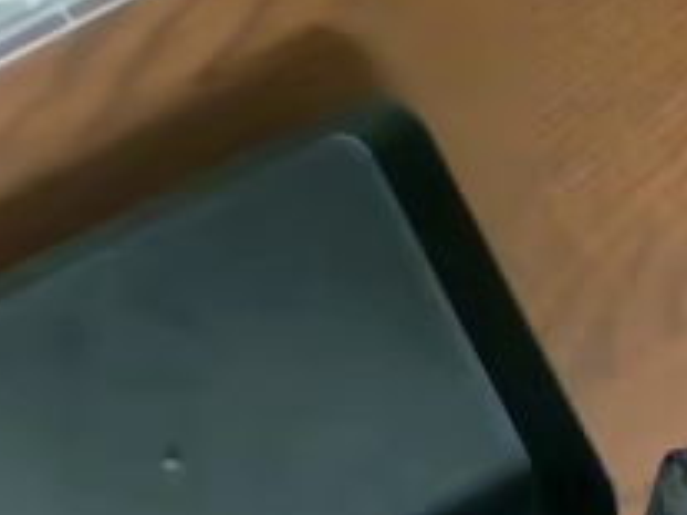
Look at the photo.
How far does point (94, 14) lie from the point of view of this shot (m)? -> 0.407 m
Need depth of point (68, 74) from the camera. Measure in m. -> 0.406 m
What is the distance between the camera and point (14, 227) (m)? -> 0.400 m
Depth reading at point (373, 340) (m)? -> 0.434 m
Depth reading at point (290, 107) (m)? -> 0.430 m
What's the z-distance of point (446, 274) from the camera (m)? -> 0.439 m
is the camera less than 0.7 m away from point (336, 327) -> yep
